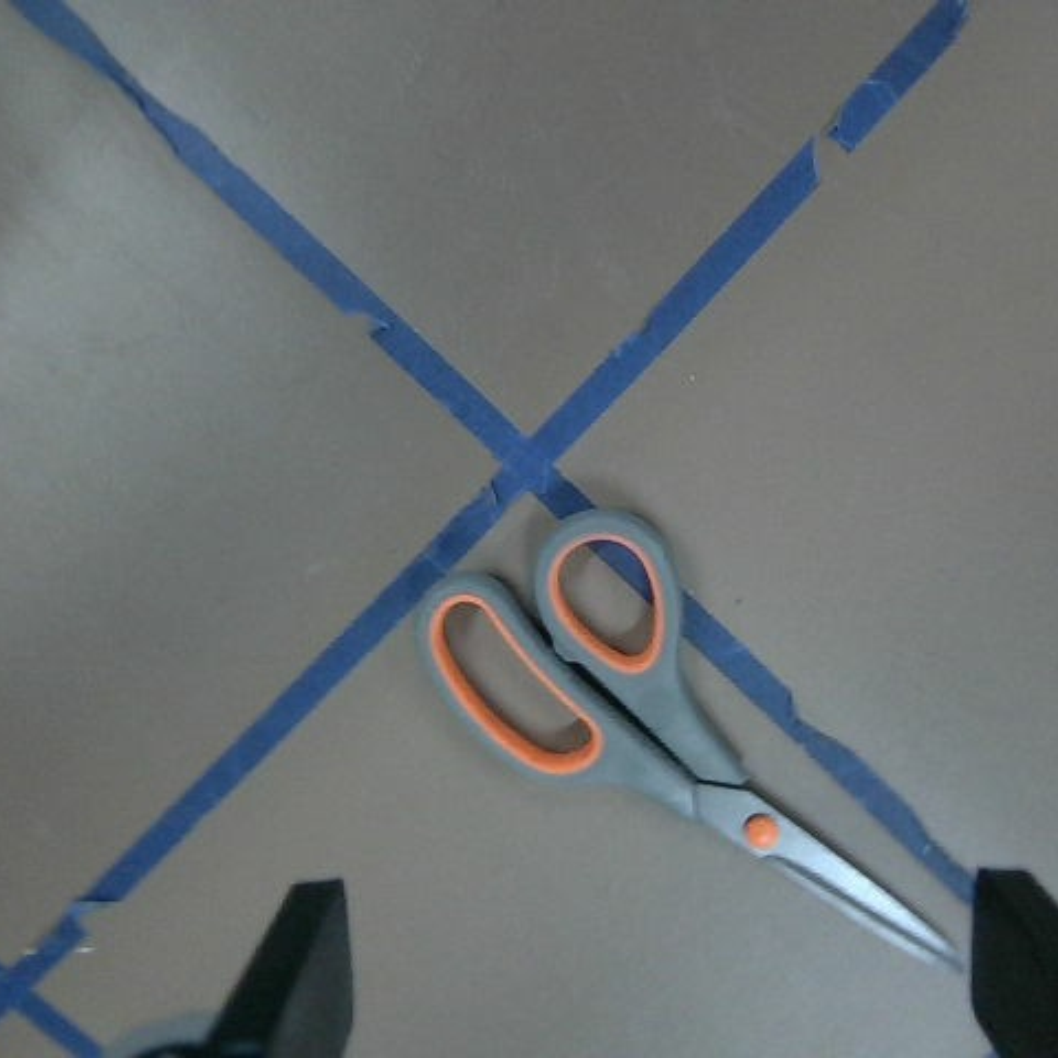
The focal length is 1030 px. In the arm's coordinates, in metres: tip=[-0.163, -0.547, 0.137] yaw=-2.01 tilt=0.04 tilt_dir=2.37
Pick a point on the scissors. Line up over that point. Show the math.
Scissors: at (649, 739)
Spot straight below the gripper: (626, 662)
Offset right in the picture ~ 0.007 m
Offset up in the picture ~ -0.026 m
Picture right, in the arm's axes = (cos(yaw), sin(yaw)) = (cos(-2.01), sin(-2.01)) = (-0.425, -0.905)
Picture up, in the arm's axes = (-sin(yaw), cos(yaw)) = (0.905, -0.425)
Move = offset right * picture right + offset up * picture up = 0.007 * (-0.425, -0.905) + (-0.026) * (0.905, -0.425) = (-0.027, 0.005) m
New position = tip + move = (-0.163, -0.547) + (-0.027, 0.005) = (-0.190, -0.542) m
Length of the move = sqrt((-0.027)**2 + 0.005**2) = 0.027 m
Lined up already (within 0.02 m)? 0.027 >= 0.02, so no
